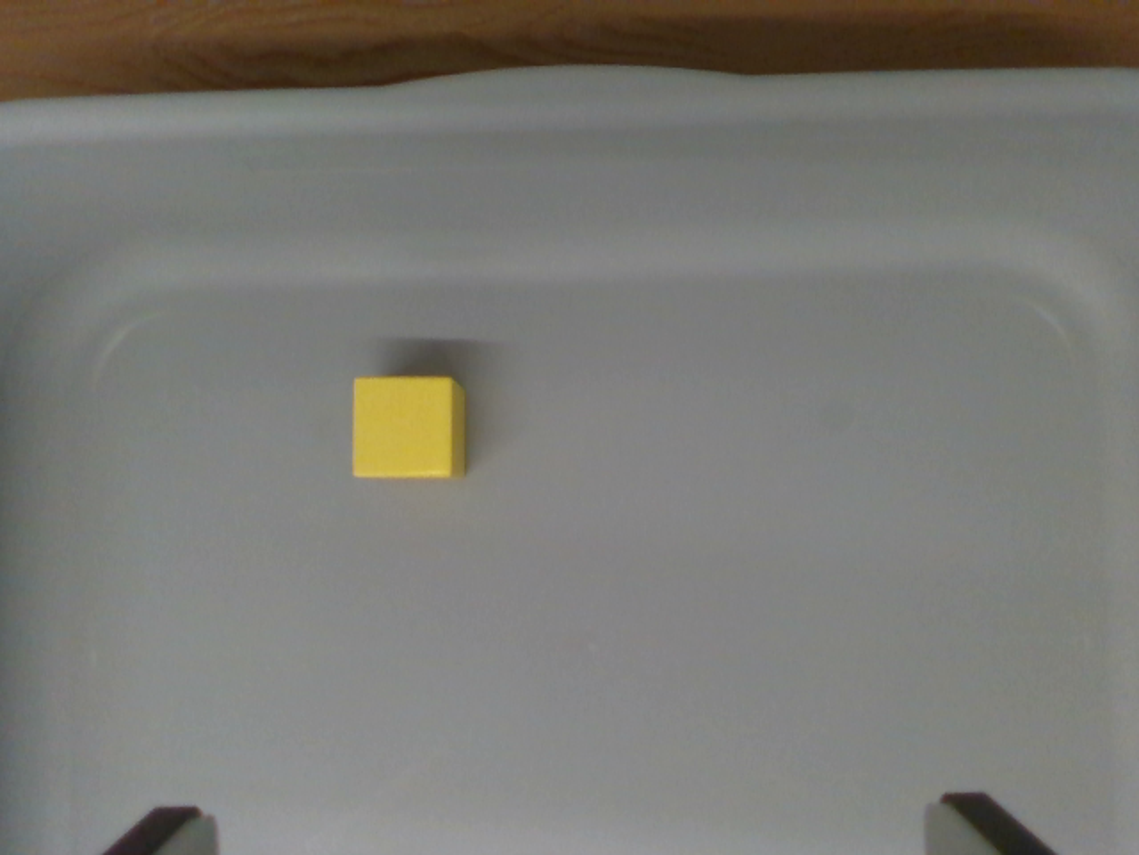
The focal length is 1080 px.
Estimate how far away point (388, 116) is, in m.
0.417
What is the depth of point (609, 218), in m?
0.523
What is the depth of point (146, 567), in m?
0.523
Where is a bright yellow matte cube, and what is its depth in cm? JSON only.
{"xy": [410, 435], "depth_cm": 47.7}
